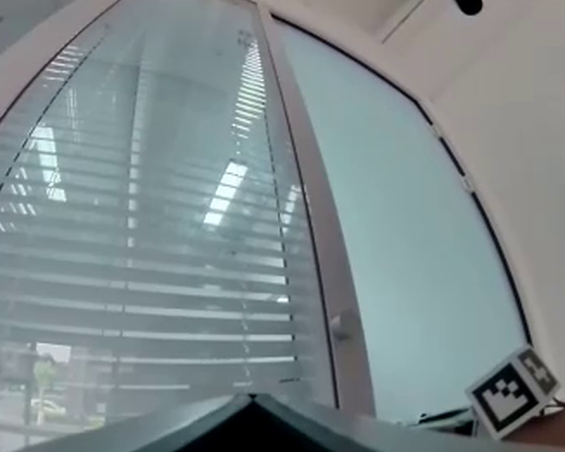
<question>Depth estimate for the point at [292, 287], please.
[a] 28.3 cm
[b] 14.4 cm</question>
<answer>a</answer>
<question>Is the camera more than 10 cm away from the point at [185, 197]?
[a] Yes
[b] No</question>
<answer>a</answer>
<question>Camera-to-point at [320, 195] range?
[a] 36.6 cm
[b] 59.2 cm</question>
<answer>a</answer>
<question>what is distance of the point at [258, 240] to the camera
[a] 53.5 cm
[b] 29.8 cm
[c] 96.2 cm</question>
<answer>b</answer>
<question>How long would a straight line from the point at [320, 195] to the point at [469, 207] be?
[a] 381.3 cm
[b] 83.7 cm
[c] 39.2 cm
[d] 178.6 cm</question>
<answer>b</answer>
